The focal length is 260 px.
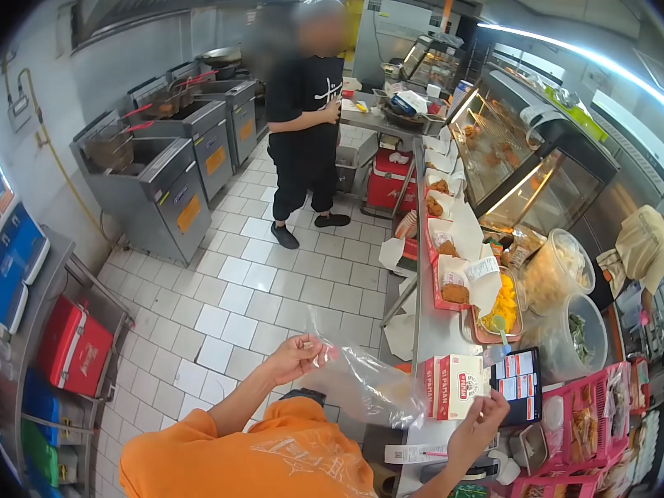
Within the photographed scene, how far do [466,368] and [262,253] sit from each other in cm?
158.4

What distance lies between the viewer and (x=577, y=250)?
0.635 metres

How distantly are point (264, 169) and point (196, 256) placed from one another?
116.2 cm

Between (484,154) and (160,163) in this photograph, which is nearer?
(160,163)

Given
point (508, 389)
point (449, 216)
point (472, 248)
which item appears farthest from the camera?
point (449, 216)

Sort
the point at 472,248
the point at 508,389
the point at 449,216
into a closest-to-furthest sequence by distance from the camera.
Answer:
1. the point at 508,389
2. the point at 472,248
3. the point at 449,216

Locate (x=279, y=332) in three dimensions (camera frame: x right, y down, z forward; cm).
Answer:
(-32.9, 51.9, 151.5)

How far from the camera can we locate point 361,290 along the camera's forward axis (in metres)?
1.745

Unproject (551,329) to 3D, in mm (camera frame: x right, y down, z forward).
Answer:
(748, 268, 598)

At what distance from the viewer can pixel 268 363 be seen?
1.351 feet

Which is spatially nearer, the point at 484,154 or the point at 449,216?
the point at 449,216

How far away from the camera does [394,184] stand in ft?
5.962

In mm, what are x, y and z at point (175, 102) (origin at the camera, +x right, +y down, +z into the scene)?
(-1184, -1113, 1427)

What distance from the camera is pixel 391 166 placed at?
177.3 cm

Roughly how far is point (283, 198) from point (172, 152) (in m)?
0.733

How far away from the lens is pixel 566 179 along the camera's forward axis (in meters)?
0.670

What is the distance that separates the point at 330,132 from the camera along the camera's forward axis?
4.146 ft

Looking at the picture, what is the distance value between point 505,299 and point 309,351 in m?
0.730

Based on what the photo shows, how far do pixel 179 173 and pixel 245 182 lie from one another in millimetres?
1090

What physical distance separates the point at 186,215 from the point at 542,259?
184.3 centimetres

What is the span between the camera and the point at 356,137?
3033 mm

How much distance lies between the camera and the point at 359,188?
6.807 ft

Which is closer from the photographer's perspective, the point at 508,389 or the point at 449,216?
the point at 508,389
